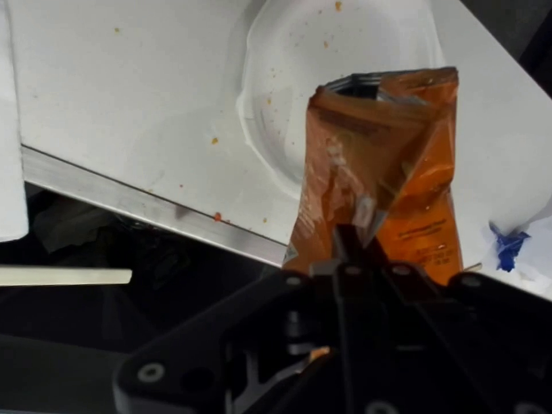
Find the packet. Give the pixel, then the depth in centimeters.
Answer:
[336,167], 16.0 centimeters

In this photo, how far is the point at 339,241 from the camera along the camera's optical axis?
5.97 inches

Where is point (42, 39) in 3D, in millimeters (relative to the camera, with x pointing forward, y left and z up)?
(199, 110, 79)

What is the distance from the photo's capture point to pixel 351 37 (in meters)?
0.26

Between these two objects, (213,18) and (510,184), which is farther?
(510,184)

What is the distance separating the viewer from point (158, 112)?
0.23 meters

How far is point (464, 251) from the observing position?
15.30 inches

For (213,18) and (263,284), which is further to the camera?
(213,18)

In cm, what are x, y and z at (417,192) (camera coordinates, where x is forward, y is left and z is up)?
(15.9, -5.3, 0.5)

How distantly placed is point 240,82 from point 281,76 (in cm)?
2.6

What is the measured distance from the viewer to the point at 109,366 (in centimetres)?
33.4

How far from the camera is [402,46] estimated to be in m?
0.27

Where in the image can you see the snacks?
(338, 6)

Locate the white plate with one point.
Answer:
(363, 43)

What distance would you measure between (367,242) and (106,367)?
27.1cm

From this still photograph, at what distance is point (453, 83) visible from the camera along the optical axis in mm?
154

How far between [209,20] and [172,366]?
192mm

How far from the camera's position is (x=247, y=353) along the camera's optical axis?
0.10 meters

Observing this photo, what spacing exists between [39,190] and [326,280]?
17.8cm
